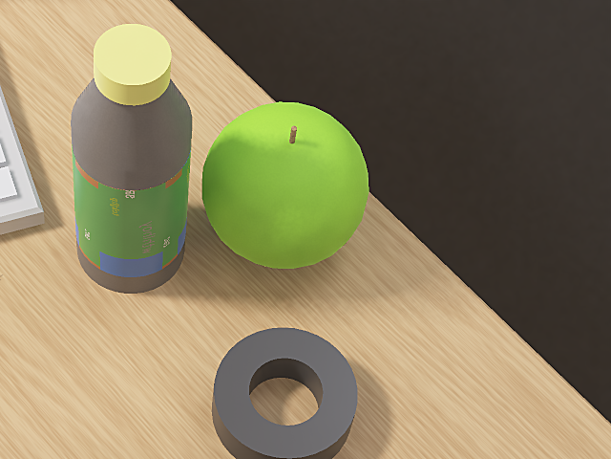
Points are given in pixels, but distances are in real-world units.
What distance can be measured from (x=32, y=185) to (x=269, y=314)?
125mm

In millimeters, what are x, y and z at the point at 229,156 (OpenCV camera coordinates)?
(-33, -32, 700)

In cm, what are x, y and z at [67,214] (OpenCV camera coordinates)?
(-11.1, -0.7, 74.7)

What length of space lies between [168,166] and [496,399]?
0.186 m

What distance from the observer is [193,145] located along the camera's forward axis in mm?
774

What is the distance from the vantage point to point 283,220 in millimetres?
691

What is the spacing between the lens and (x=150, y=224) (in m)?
0.681

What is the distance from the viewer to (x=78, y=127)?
646 mm

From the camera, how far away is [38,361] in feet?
2.316

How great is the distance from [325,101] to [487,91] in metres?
0.252

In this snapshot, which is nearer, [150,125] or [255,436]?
[150,125]

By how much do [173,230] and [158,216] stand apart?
21mm

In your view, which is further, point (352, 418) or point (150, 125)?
point (352, 418)

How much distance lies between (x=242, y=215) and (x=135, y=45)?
106 millimetres

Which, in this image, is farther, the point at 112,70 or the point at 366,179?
the point at 366,179

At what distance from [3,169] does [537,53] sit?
1.913 ft

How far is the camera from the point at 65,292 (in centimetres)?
72.5

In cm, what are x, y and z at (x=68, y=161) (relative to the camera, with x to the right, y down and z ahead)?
(-11.3, -3.3, 76.3)

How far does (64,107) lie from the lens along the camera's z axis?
2.555ft

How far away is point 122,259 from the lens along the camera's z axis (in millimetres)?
702

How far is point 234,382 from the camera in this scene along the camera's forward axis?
27.10 inches
